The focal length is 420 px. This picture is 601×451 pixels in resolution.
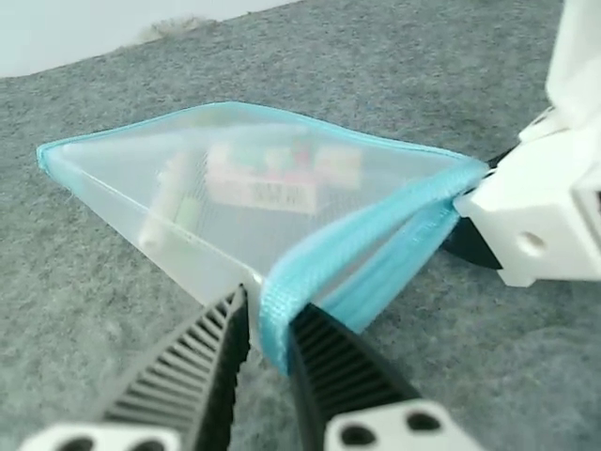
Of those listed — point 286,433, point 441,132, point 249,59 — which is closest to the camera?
point 286,433

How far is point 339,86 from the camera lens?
0.981 feet

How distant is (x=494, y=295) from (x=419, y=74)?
0.17m

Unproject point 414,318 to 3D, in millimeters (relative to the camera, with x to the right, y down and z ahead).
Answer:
(53, 42, 192)

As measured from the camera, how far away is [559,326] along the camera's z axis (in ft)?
0.60

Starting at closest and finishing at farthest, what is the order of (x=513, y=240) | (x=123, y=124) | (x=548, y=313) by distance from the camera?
(x=513, y=240) → (x=548, y=313) → (x=123, y=124)

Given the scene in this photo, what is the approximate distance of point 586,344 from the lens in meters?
0.18

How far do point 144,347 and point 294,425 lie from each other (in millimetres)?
77

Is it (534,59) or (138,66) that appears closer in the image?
(534,59)

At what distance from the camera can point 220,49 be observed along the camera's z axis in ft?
1.12

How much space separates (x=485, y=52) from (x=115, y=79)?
0.909 feet

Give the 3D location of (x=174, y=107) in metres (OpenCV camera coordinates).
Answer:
(-0.088, -0.083, 0.301)

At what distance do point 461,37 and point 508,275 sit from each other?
0.23 metres

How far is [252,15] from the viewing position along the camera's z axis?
0.37 m

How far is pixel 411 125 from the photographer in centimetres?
26.9

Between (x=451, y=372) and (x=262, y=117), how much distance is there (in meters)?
0.19

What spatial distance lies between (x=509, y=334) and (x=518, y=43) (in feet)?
0.76

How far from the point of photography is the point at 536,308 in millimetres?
190

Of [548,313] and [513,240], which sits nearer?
[513,240]

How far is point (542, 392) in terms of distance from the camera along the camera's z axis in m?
0.17

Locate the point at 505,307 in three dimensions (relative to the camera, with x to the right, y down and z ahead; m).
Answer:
(0.093, 0.037, 0.192)

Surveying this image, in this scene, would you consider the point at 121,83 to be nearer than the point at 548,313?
No

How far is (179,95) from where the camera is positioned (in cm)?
30.9
